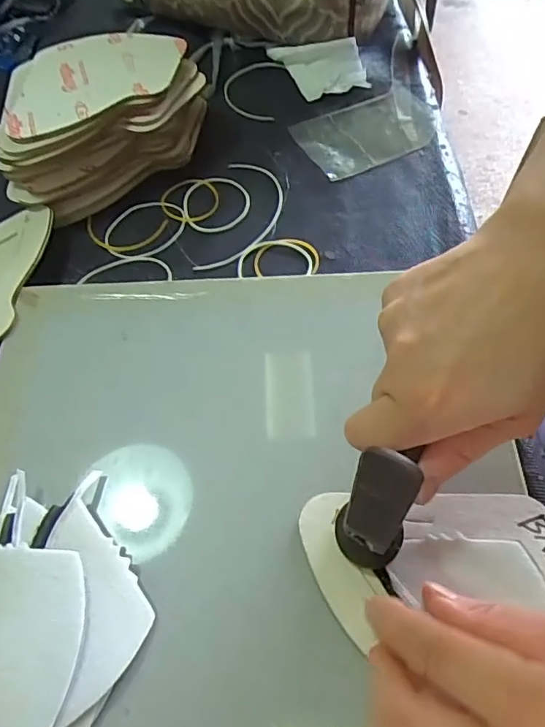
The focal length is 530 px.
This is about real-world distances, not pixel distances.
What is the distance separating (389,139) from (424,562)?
1.089 ft

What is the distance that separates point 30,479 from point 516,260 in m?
0.25

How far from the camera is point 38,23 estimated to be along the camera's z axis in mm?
533

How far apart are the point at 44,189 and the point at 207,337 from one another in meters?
0.18

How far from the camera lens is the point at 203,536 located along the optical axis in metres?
0.25

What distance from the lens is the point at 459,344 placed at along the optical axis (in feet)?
0.64

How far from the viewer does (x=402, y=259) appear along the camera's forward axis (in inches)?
14.12

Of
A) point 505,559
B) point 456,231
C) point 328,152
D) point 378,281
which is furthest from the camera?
point 328,152

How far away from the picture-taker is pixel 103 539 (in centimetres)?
24.8

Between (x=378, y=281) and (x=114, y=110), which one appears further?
(x=114, y=110)

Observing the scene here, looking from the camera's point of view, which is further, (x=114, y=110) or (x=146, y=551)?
(x=114, y=110)

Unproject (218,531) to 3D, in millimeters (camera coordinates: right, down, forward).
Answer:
(-25, 80, 254)

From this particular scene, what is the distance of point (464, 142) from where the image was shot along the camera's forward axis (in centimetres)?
152.6

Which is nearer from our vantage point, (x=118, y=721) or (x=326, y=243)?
(x=118, y=721)

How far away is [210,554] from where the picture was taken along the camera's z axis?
24.9 cm

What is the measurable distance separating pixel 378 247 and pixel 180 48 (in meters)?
0.22

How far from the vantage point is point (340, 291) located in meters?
0.32

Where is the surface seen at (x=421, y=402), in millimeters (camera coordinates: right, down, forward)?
(56, 15, 196)

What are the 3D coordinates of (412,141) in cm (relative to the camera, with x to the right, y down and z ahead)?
(11.4, -18.1, 42.5)

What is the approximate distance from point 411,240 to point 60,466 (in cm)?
26.5

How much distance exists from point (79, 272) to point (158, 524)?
203mm

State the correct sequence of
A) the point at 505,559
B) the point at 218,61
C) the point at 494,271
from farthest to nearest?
the point at 218,61
the point at 505,559
the point at 494,271

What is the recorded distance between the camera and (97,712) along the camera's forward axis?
0.714ft
